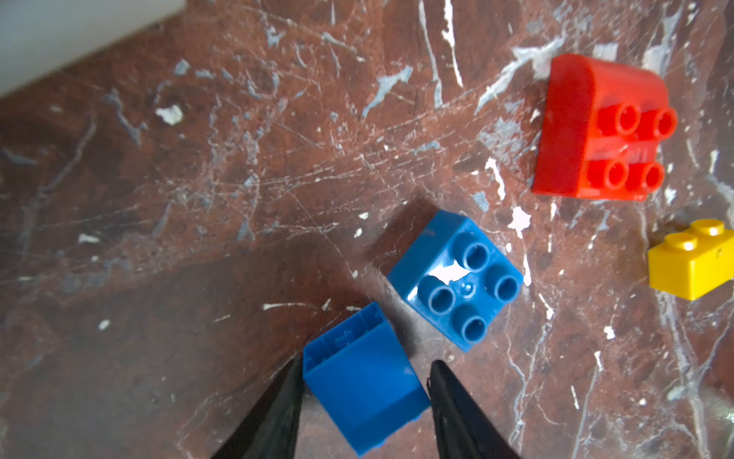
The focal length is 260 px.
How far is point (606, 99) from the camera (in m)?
0.08
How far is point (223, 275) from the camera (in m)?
0.09
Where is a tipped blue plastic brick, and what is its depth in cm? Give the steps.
Position in the image: (362, 381)
Edge pixels: (332, 329), (396, 430)
Span in the image = √((396 - 332)² + (430 - 329)²) = 120 px
Actual span ≈ 4.0 cm
Depth = focal length × actual span / span in the image = 260 × 4.0 / 120 = 8.7 cm
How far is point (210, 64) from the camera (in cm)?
7.5
